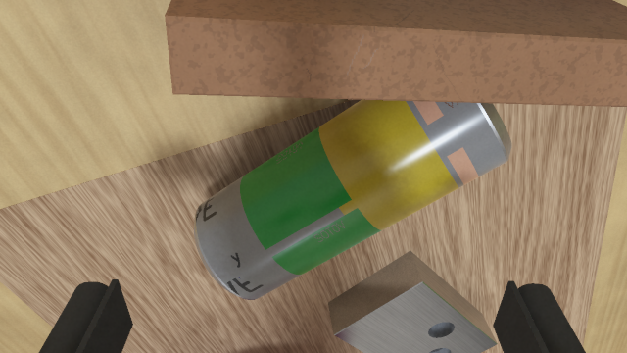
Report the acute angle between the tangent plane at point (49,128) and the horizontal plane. 0 degrees.
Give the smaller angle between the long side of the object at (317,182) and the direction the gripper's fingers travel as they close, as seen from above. 34 degrees.
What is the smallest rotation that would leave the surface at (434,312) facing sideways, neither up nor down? 90 degrees.
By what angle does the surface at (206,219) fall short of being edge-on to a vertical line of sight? 11 degrees.
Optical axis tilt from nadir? 38 degrees.
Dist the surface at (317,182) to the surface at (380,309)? 12.2 centimetres.
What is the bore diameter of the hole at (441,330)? 1.7 centimetres.
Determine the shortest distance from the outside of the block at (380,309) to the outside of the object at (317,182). 6.5 centimetres.
